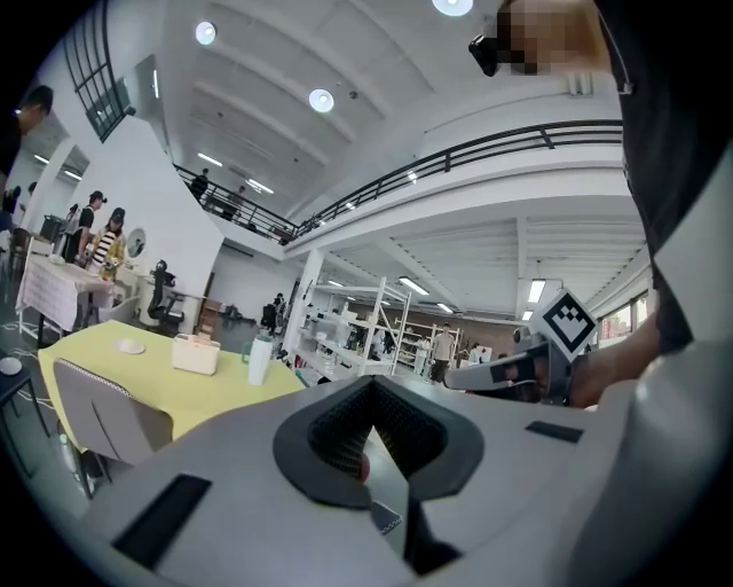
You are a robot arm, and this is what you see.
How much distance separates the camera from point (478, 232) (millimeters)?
2050 millimeters.
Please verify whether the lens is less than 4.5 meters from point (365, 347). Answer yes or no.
Yes.
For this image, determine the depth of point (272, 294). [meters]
6.103 meters.
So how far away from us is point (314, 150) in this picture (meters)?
4.953 meters.
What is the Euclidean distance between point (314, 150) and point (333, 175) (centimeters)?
143.1 centimeters.
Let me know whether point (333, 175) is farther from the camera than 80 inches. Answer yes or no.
Yes.
